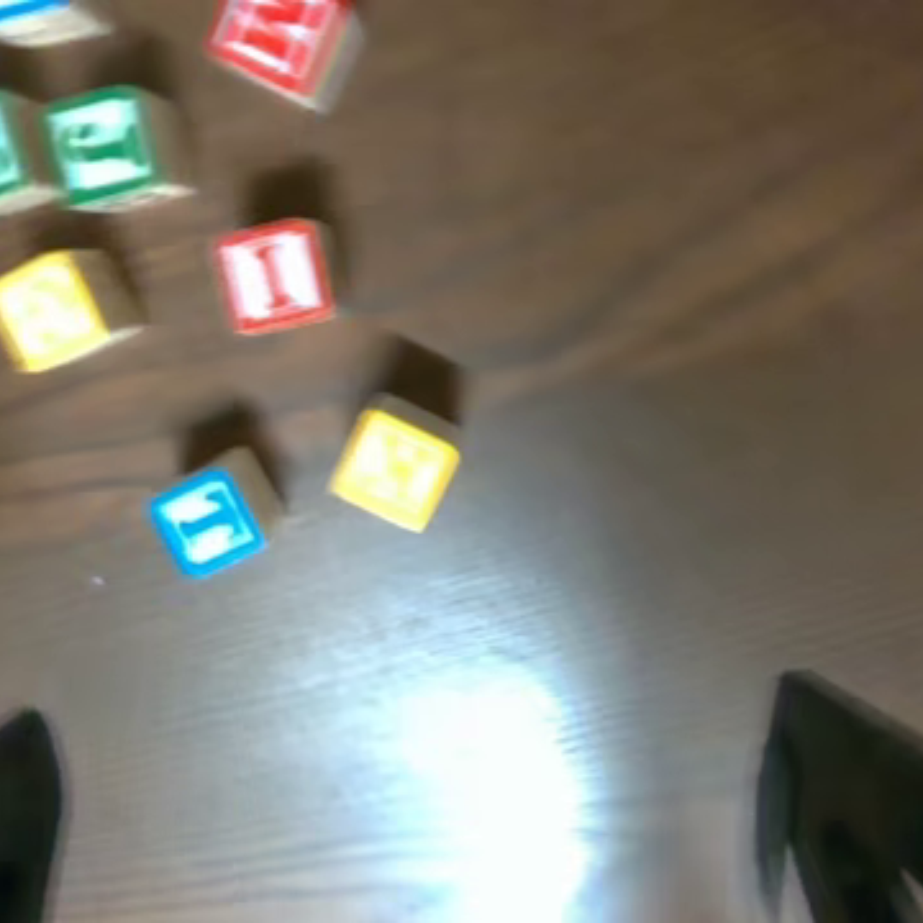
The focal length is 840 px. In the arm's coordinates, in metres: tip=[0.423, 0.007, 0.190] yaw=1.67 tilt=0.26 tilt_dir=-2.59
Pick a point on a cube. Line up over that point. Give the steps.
Cube: pixel (401, 460)
Going straight down, the gripper lands at: (454, 465)
Offset right in the picture ≈ -0.017 m
Offset up in the picture ≈ 0.002 m
Picture right, in the arm's axes = (cos(yaw), sin(yaw)) = (cos(1.67), sin(1.67)) = (-0.099, 0.995)
Picture up, in the arm's axes = (-sin(yaw), cos(yaw)) = (-0.995, -0.099)
Move = offset right · picture right + offset up · picture up = -0.017 · (-0.099, 0.995) + 0.002 · (-0.995, -0.099) = (0.000, -0.017) m
New position = tip + move = (0.423, 0.007) + (0.000, -0.017) = (0.423, -0.010) m
Distance to move = √(0.000² + (-0.017)²) = 0.017 m
Already lined up (within 0.02 m)? 0.017 < 0.02, so yes
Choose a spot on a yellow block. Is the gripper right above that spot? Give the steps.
Yellow block: pixel (34, 298)
Going straight down, the gripper lands at: (454, 465)
Offset right in the picture ≈ -0.133 m
Offset up in the picture ≈ 0.050 m
Picture right, in the arm's axes = (cos(yaw), sin(yaw)) = (cos(1.67), sin(1.67)) = (-0.099, 0.995)
Picture up, in the arm's axes = (-sin(yaw), cos(yaw)) = (-0.995, -0.099)
Move = offset right · picture right + offset up · picture up = -0.133 · (-0.099, 0.995) + 0.050 · (-0.995, -0.099) = (-0.037, -0.137) m
New position = tip + move = (0.423, 0.007) + (-0.037, -0.137) = (0.386, -0.130) m
Distance to move = √((-0.037)² + (-0.137)²) = 0.142 m
Lined up (within 0.02 m)? 0.142 ≥ 0.02, so no
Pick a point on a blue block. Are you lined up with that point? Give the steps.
Blue block: pixel (201, 514)
Going straight down, the gripper lands at: (454, 465)
Offset right in the picture ≈ -0.082 m
Offset up in the picture ≈ -0.019 m
Picture right, in the arm's axes = (cos(yaw), sin(yaw)) = (cos(1.67), sin(1.67)) = (-0.099, 0.995)
Picture up, in the arm's axes = (-sin(yaw), cos(yaw)) = (-0.995, -0.099)
Move = offset right · picture right + offset up · picture up = -0.082 · (-0.099, 0.995) + (-0.019) · (-0.995, -0.099) = (0.027, -0.080) m
New position = tip + move = (0.423, 0.007) + (0.027, -0.080) = (0.450, -0.073) m
Distance to move = √(0.027² + (-0.080)²) = 0.084 m
Lined up (within 0.02 m)? 0.084 ≥ 0.02, so no
